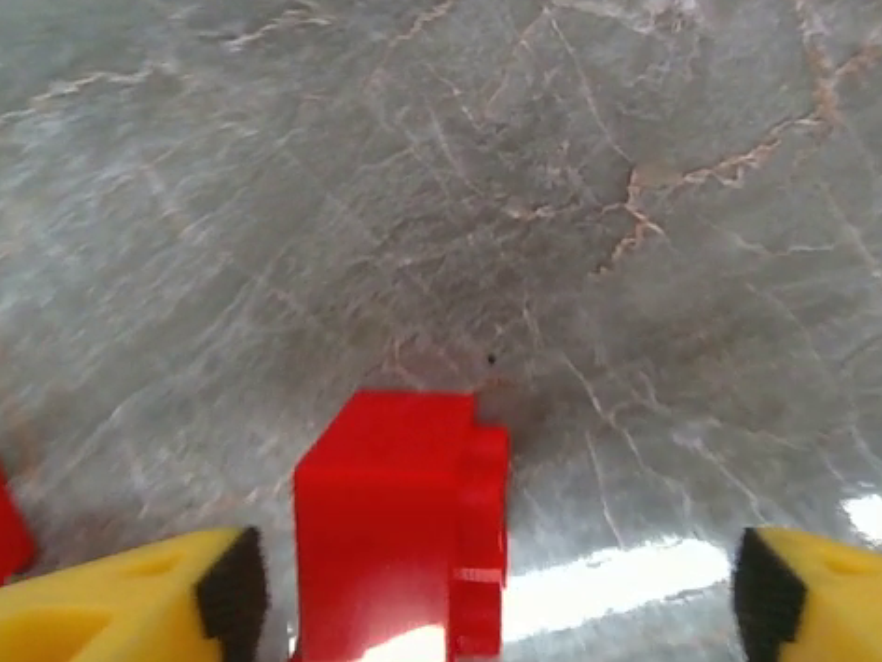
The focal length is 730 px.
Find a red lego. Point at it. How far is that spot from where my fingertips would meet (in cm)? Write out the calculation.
Where the fingertips would meet: pixel (498, 560), depth ≈ 9.3 cm
Red lego: pixel (396, 536), depth ≈ 8.6 cm
Ahead = object depth − fingertip depth = 8.6 − 9.3 = -0.7 cm
Right of the fingertips ≈ -1.2 cm
Down from the fingertips ≈ -0.6 cm
Total distance = √(ahead² + right² + down²) = √((-0.7)² + (-1.2)² + (-0.6)²) = 1.5 cm
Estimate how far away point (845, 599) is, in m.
0.071
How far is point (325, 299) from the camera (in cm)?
11.4
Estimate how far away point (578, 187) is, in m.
0.109
